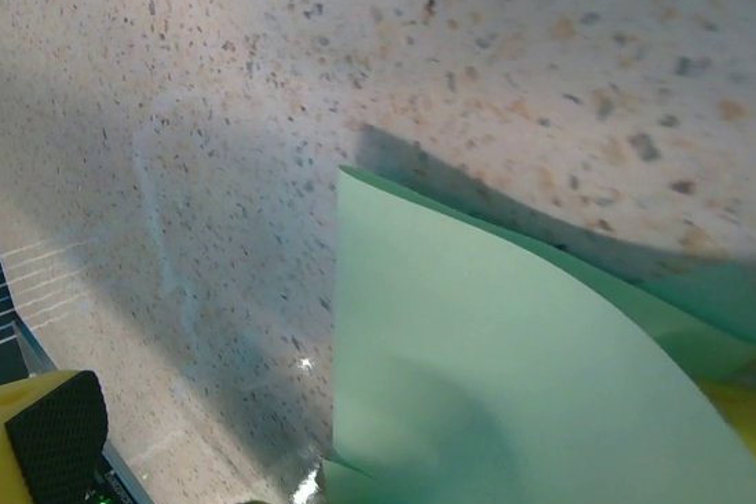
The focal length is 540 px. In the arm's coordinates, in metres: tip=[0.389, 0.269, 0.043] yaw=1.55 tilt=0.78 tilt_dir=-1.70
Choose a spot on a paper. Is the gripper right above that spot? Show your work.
Paper: at (500, 394)
Going straight down, the gripper lands at: (461, 323)
Offset right in the picture ≈ 0.010 m
Offset up in the picture ≈ -0.013 m
Picture right, in the arm's axes = (cos(yaw), sin(yaw)) = (cos(1.55), sin(1.55)) = (0.021, 1.000)
Picture up, in the arm's axes = (-sin(yaw), cos(yaw)) = (-1.000, 0.021)
Move = offset right · picture right + offset up · picture up = 0.010 · (0.021, 1.000) + (-0.013) · (-1.000, 0.021) = (0.013, 0.010) m
Target = tip + move = (0.389, 0.269) + (0.013, 0.010) = (0.402, 0.279) m
Distance to move = √(0.013² + 0.010²) = 0.016 m
Lined up (within 0.02 m)? 0.016 < 0.02, so yes
